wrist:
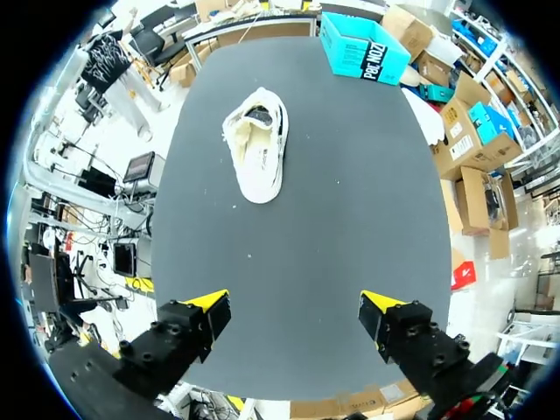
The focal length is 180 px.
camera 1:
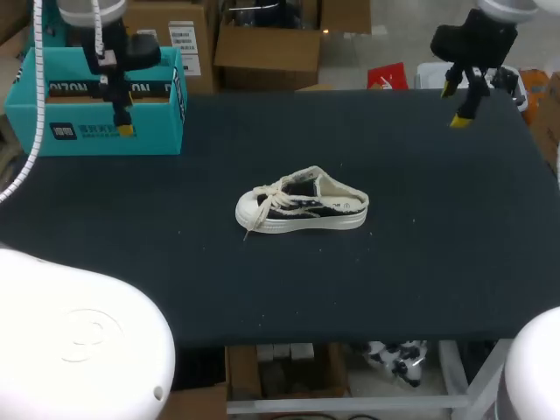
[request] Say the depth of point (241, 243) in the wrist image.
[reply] about 32.9 cm
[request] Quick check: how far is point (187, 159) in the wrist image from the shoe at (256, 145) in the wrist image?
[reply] about 17.9 cm
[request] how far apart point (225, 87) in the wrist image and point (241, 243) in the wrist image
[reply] about 46.0 cm
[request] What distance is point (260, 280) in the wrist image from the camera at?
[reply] about 31.6 cm
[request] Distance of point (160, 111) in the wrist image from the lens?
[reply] about 138.1 cm
